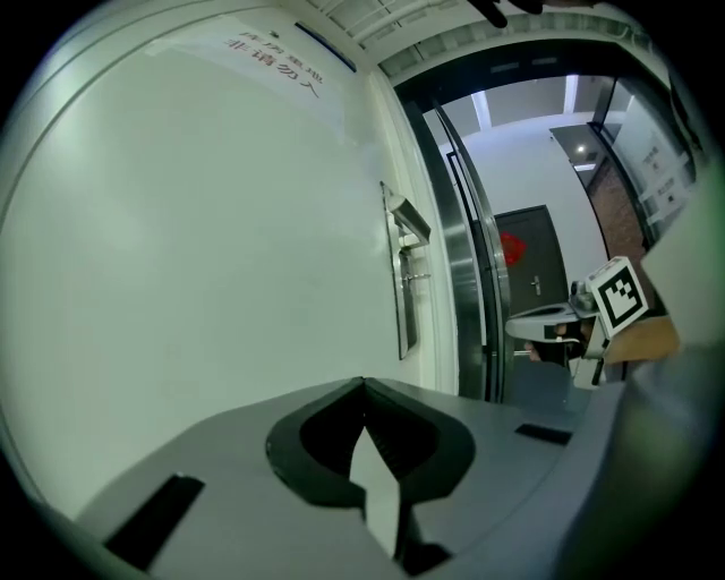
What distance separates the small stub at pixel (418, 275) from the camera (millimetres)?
~317 millimetres
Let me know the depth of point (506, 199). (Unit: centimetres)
~231.7 centimetres
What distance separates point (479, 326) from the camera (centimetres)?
~50.9 centimetres
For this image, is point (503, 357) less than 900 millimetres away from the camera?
Yes
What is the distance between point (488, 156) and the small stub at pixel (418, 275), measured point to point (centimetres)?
~416.3 centimetres
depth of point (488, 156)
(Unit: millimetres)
~2415 millimetres
